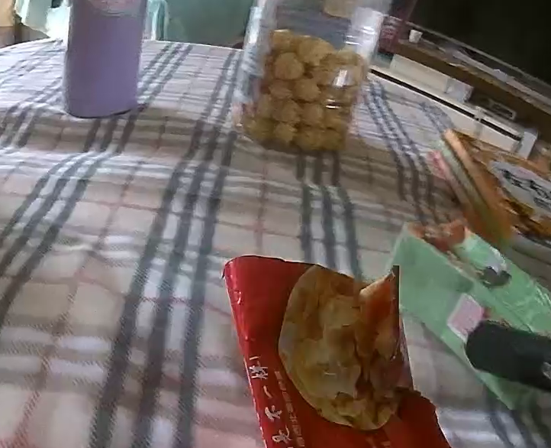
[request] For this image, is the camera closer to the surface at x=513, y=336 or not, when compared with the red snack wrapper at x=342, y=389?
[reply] No.
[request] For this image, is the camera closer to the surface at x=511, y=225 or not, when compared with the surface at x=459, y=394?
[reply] No.
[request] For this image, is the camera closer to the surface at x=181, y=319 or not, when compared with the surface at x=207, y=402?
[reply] No.
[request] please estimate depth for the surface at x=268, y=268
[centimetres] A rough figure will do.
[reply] 11
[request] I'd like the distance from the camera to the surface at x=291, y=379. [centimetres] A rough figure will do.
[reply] 10
